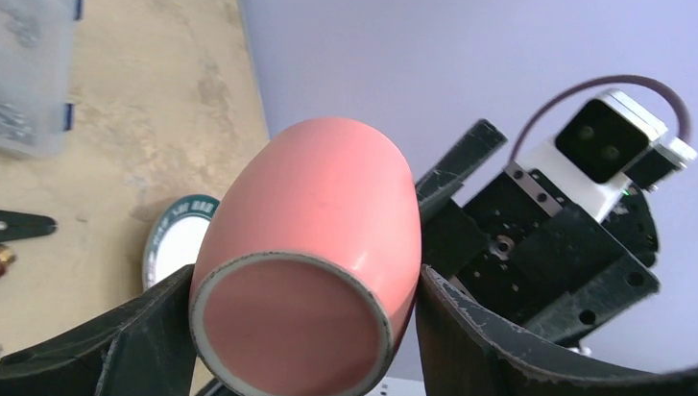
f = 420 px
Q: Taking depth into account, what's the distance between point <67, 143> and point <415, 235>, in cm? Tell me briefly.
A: The estimated distance from point <415, 235> to point <67, 143> is 42.2 cm.
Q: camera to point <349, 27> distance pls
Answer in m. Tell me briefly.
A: The camera sees point <349, 27> at a depth of 0.793 m.
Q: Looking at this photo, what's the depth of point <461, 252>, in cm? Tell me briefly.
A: From the lens, point <461, 252> is about 24.5 cm away.
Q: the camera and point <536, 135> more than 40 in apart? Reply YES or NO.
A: NO
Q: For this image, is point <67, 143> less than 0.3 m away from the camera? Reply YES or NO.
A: NO
